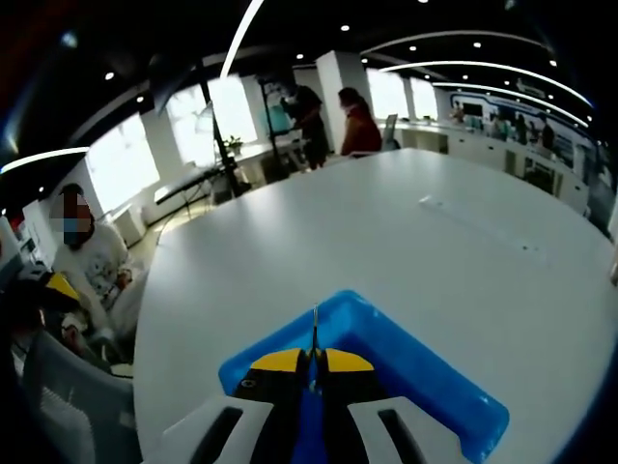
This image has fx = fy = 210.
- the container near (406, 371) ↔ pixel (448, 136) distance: 2.74 m.
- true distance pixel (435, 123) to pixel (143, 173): 6.64 m.
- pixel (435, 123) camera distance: 3.51 m.
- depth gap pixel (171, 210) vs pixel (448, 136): 1.87 m.
